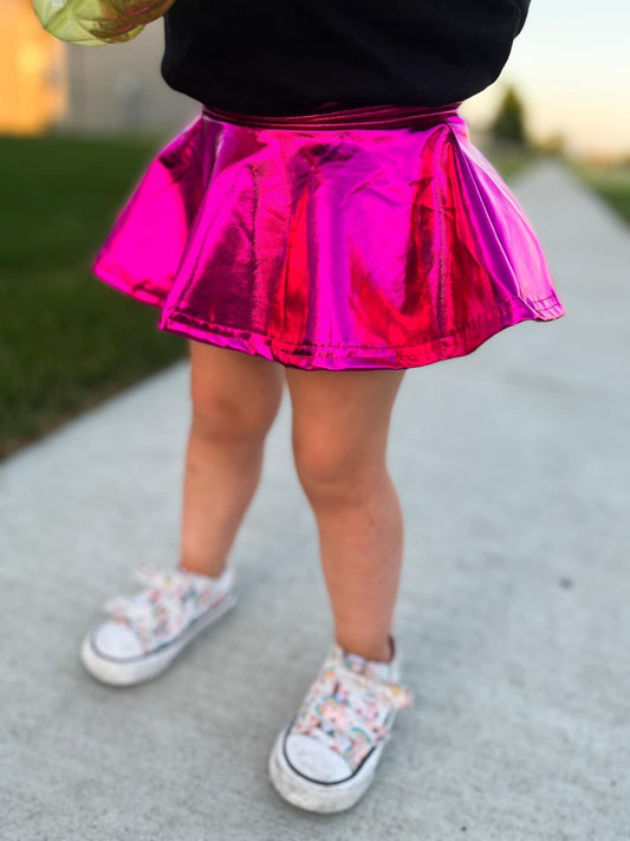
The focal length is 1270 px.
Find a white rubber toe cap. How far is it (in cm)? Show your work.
Position in the image: (316, 759)
Edge pixels: (286, 741), (346, 778)
Size in pixels = √((346 - 286)² + (778 - 741)²) = 70 px
Real size ≈ 4.9 cm
Distance from the camera = focal length · real size / size in pixels = 1270 · 4.9 / 70 = 88.9 cm
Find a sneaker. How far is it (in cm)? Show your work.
Position in the image: (338, 732)
Edge pixels: (298, 806), (391, 638)
Size in pixels = √((391 - 298)² + (806 - 638)²) = 192 px
Real size ≈ 13.6 cm
Distance from the camera = focal length · real size / size in pixels = 1270 · 13.6 / 192 = 90.0 cm
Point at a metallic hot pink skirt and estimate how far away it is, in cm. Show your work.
Position in the image: (330, 238)
Edge pixels: (114, 227), (543, 256)
Size in pixels = √((543 - 114)² + (256 - 227)²) = 430 px
Real size ≈ 26.9 cm
Distance from the camera = focal length · real size / size in pixels = 1270 · 26.9 / 430 = 79.4 cm
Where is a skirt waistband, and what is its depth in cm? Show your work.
Position in the image: (344, 118)
Edge pixels: (202, 114), (458, 114)
Size in pixels = 458 - 202 = 256 px
Real size ≈ 15.8 cm
Distance from the camera = focal length · real size / size in pixels = 1270 · 15.8 / 256 = 78.4 cm
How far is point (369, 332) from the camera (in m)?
0.785
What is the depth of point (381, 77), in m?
0.766
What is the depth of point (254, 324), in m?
0.807
